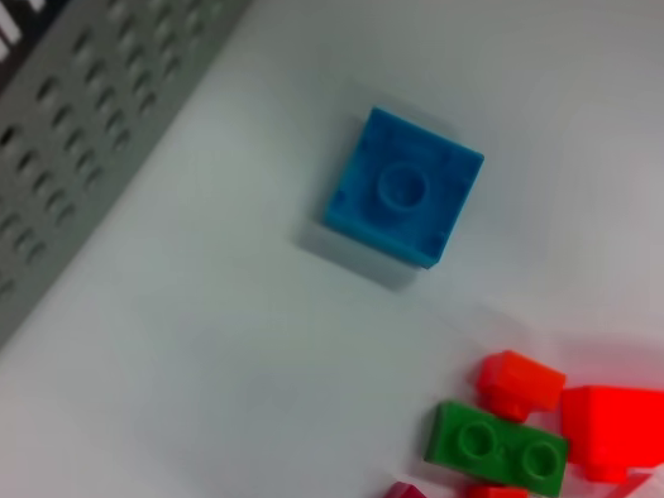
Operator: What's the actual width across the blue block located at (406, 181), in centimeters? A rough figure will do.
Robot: Just about 3 cm.
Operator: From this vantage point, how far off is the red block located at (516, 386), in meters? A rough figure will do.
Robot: Close to 0.19 m.
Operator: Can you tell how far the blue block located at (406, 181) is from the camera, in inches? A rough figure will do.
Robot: Approximately 8 in.
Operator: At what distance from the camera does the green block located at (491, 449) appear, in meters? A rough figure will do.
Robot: 0.19 m.
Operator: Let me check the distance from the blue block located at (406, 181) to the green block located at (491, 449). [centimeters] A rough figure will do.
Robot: It's about 7 cm.
